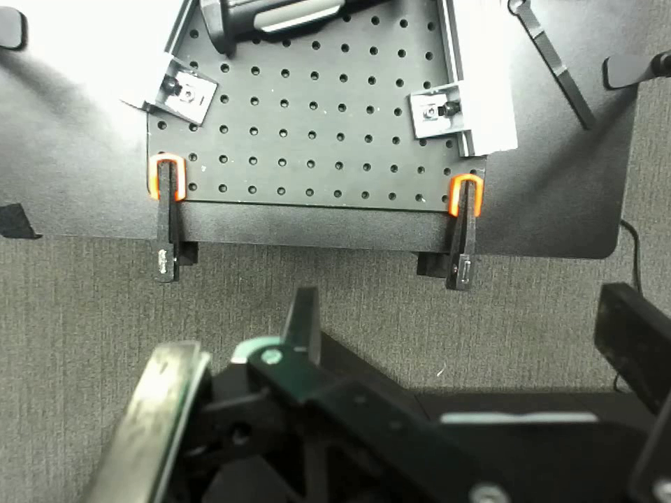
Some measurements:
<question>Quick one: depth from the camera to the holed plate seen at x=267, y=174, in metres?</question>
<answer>0.469 m.</answer>
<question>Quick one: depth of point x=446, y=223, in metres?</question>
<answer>0.497 m.</answer>
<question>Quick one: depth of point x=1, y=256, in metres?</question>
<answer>1.171 m.</answer>
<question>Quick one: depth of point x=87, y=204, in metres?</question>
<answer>0.466 m.</answer>
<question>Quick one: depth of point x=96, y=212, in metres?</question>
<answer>0.467 m.</answer>
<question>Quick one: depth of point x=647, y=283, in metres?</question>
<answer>1.377 m.</answer>
